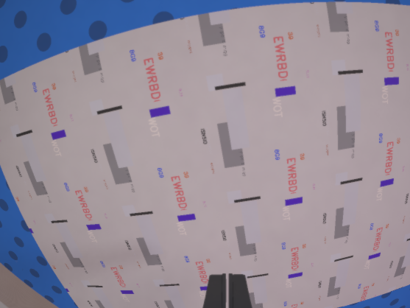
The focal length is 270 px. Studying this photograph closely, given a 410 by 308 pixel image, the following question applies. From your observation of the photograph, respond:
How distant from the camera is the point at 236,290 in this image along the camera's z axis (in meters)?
0.101

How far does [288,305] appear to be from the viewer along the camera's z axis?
0.556 feet

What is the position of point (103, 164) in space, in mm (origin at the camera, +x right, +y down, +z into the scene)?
(-53, 5, 135)

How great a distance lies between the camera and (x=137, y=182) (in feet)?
0.451

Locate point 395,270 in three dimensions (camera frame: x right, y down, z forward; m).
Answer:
(0.145, 0.090, 0.156)

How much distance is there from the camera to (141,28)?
0.110 m

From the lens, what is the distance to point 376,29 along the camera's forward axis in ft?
0.336

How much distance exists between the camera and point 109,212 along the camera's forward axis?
0.146 meters

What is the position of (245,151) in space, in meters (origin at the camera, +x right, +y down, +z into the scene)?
(0.019, -0.001, 0.129)

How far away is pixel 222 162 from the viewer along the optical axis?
0.131m

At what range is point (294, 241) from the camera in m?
0.147

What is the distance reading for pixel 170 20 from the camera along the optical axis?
10.9 cm
